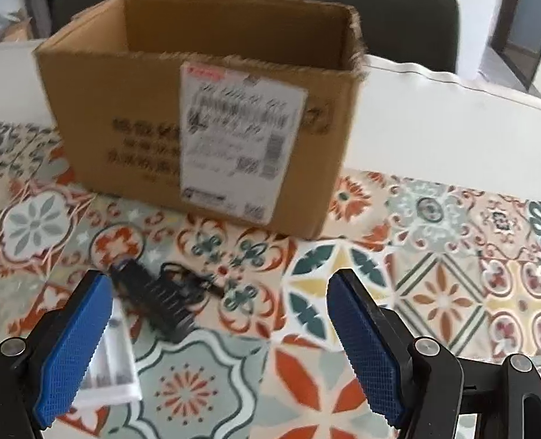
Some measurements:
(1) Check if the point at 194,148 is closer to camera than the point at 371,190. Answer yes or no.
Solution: yes
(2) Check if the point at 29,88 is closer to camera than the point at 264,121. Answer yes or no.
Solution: no
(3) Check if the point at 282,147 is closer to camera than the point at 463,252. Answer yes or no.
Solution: yes
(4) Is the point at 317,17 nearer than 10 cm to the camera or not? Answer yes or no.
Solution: no
